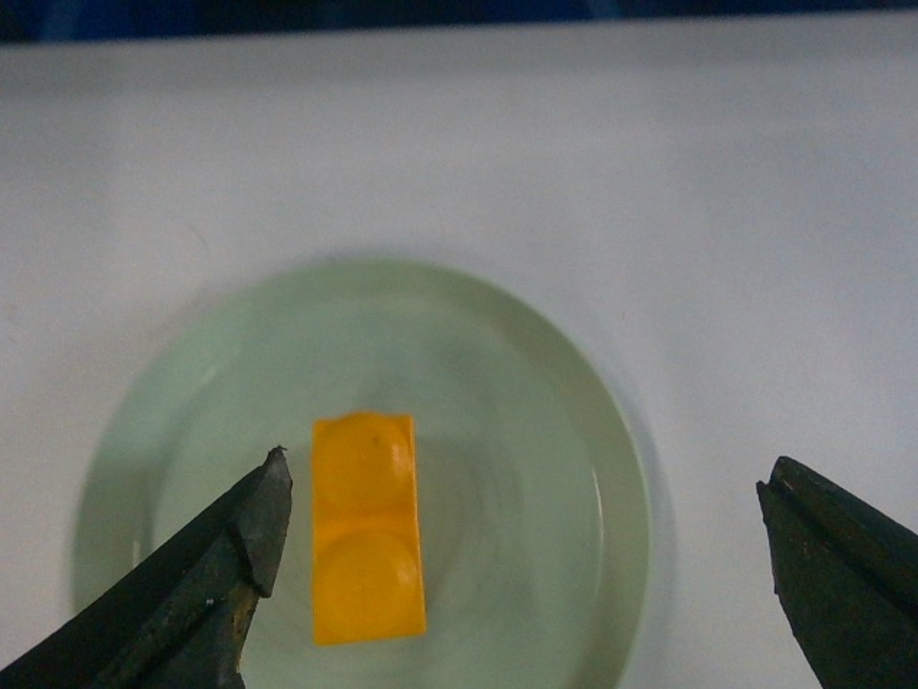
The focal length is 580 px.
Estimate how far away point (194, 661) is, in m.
0.072
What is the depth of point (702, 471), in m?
0.214
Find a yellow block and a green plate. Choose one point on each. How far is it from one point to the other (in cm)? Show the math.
Yellow block: pixel (369, 530), depth ≈ 14.5 cm
Green plate: pixel (574, 475), depth ≈ 20.2 cm
Gap across the image ≈ 6.1 cm
Depth gap = 20.2 - 14.5 = 5.7 cm
Straight-line distance = sqrt(gap across the image^2 + depth gap^2) = sqrt(6.1^2 + 5.7^2) = 8.3 cm
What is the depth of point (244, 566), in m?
0.084
